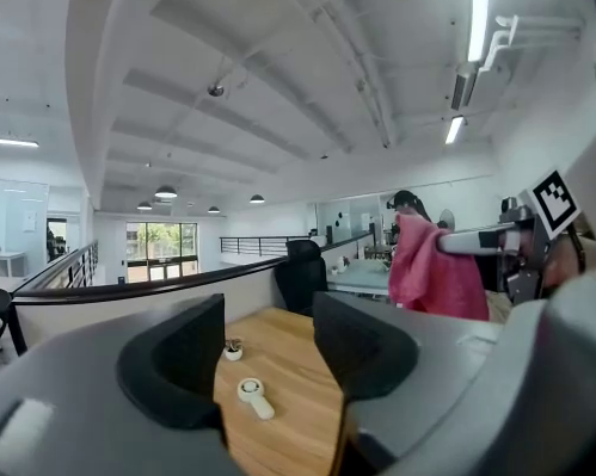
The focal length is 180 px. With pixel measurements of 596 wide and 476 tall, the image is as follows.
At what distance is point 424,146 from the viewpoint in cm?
437.2

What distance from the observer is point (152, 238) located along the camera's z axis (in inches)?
219.61

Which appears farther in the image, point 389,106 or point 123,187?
point 123,187

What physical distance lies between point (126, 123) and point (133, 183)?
330.6cm

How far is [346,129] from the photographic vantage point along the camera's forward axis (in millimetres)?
4063

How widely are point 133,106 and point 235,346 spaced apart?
164.17 inches

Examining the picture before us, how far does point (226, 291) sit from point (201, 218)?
21.907ft

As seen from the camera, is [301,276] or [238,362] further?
[301,276]

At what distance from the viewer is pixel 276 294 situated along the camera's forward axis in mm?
1225

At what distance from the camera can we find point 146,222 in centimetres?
537.4

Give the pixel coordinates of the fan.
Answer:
(252,396)

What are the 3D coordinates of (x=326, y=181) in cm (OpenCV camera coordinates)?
(100.2, -187.9, 591.2)

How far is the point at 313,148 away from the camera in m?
5.231

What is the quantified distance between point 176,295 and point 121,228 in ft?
23.403

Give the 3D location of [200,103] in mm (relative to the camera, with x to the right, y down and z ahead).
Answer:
(-1799, -2524, 2481)

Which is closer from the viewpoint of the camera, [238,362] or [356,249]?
[238,362]

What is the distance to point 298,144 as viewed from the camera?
4.905 metres

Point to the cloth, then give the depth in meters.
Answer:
[431,264], 0.209 meters

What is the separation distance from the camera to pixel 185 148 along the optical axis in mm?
3652
